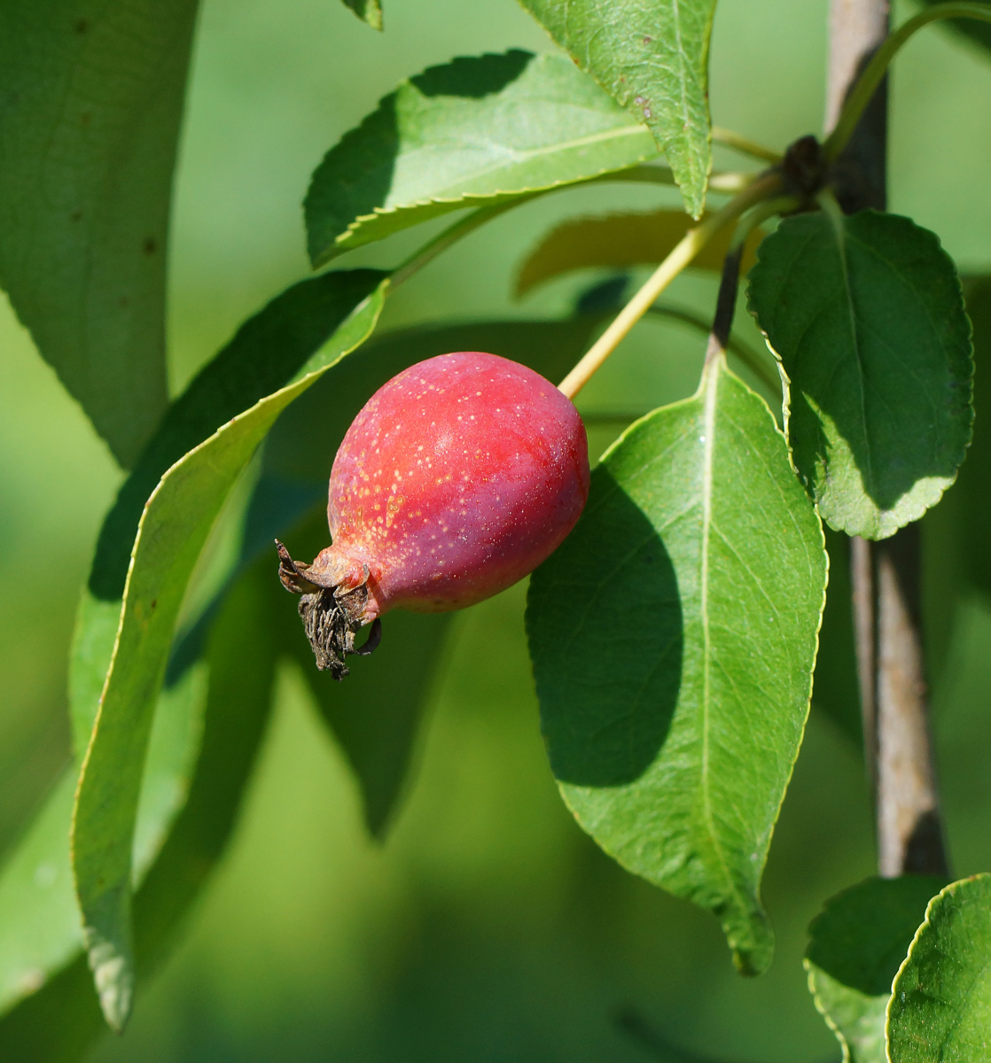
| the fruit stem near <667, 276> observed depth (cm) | 14.2 |
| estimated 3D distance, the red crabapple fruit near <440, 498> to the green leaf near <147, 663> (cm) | 3.0 |
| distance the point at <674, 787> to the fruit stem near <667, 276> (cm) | 4.3 |
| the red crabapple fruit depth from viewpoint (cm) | 12.3 |
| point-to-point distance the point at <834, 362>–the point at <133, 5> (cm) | 6.8 |
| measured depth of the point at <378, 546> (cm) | 12.5 |
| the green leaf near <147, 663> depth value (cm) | 13.6 |
